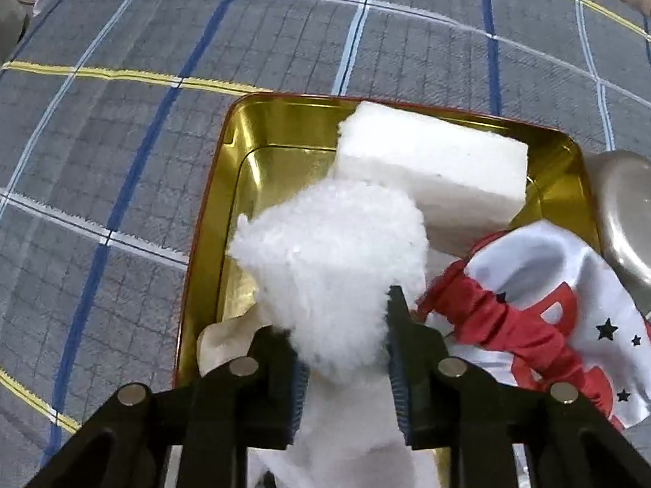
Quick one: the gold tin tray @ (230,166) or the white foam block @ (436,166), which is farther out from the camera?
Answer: gold tin tray
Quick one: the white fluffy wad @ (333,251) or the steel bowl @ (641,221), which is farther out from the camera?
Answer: steel bowl
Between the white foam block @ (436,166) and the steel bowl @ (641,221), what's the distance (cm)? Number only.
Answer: 14.1
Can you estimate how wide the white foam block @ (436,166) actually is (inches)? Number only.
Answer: 1.3
